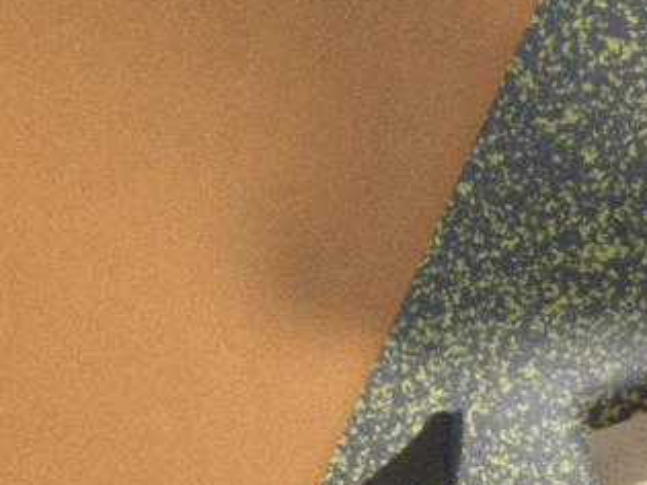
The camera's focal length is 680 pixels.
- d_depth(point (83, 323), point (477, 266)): 34 millimetres.
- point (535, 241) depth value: 157 millimetres.
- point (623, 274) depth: 151 millimetres.
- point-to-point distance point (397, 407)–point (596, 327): 55 millimetres.
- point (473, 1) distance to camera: 155 millimetres.
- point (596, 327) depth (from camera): 155 millimetres.
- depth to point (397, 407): 173 millimetres.
